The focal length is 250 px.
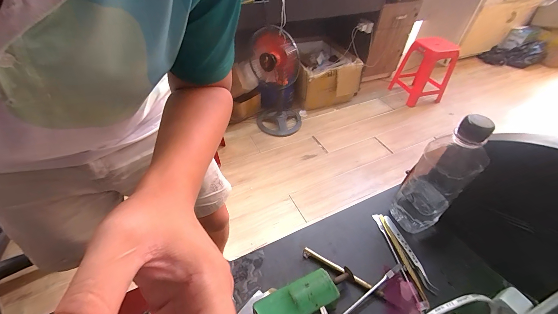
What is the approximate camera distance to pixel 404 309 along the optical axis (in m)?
0.31

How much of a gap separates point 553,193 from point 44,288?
1.56 m

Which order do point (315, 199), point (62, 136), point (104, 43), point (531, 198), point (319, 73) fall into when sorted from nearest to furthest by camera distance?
point (104, 43) < point (62, 136) < point (531, 198) < point (315, 199) < point (319, 73)

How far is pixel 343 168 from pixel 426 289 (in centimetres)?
124.3

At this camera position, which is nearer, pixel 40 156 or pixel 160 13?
pixel 160 13

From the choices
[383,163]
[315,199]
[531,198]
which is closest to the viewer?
[531,198]

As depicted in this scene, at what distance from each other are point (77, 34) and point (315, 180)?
135.8 cm

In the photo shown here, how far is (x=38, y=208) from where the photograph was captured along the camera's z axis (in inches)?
16.37

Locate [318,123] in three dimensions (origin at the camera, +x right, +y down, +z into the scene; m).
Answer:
(0.301, -0.255, 1.883)

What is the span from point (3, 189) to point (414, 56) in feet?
8.90

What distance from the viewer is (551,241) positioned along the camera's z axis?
0.26m

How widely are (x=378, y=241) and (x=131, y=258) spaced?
345 mm

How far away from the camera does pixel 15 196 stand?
0.40 m

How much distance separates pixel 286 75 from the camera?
1.55m

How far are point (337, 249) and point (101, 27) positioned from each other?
1.204ft

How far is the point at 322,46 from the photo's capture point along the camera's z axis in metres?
2.19

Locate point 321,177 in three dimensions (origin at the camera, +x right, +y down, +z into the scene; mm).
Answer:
(257, 126, 1494)

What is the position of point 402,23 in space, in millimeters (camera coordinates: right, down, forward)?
(1044, -1120, 2085)

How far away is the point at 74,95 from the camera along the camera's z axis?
0.23m

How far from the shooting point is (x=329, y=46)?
214.0 centimetres

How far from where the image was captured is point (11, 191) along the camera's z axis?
398mm

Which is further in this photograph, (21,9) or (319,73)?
(319,73)

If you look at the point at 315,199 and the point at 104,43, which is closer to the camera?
the point at 104,43
